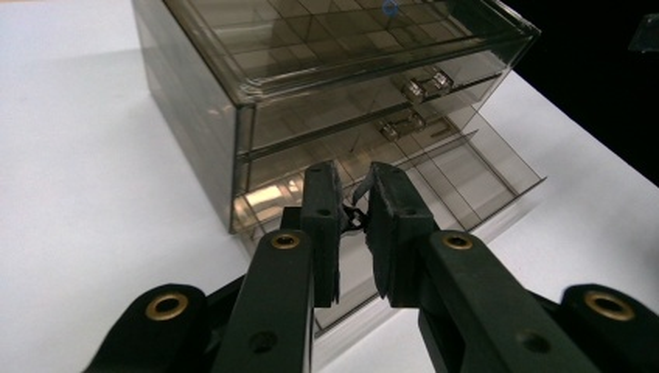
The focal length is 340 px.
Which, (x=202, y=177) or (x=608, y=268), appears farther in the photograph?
(x=608, y=268)

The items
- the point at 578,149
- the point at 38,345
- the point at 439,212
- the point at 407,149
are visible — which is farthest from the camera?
the point at 578,149

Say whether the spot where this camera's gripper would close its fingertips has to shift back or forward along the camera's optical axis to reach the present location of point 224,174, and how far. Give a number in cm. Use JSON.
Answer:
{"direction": "forward", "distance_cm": 5.0}

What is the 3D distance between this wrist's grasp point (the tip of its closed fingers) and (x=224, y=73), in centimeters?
7.1

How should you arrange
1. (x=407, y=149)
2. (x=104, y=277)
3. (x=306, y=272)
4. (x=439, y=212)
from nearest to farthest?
1. (x=306, y=272)
2. (x=104, y=277)
3. (x=439, y=212)
4. (x=407, y=149)

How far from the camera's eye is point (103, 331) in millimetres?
156

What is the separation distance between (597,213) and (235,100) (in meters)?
0.342

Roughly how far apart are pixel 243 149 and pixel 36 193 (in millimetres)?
133

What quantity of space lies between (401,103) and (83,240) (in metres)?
0.191

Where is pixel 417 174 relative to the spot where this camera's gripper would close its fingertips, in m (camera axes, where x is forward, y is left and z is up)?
(0.160, -0.062, 0.016)

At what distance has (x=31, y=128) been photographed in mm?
206

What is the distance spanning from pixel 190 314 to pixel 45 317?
0.149 m

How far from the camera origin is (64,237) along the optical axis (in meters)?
0.175

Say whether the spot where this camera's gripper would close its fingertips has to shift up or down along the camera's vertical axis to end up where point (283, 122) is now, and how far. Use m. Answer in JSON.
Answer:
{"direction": "up", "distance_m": 0.034}

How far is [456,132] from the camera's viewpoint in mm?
314

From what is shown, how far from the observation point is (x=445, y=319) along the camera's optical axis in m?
0.068

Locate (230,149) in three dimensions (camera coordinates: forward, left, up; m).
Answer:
(0.142, 0.041, 0.015)

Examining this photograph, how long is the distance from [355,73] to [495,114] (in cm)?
26.6

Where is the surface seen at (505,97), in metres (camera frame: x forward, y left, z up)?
(0.385, -0.205, 0.102)

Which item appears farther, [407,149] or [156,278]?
[407,149]

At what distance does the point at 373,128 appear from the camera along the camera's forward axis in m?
0.202

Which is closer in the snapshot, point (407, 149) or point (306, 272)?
point (306, 272)

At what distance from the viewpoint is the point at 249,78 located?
0.416ft

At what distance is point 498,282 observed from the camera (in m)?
0.059

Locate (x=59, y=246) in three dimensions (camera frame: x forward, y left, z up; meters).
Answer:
(0.172, 0.138, -0.031)

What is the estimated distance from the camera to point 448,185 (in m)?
0.275

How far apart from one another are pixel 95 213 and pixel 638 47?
1.244ft
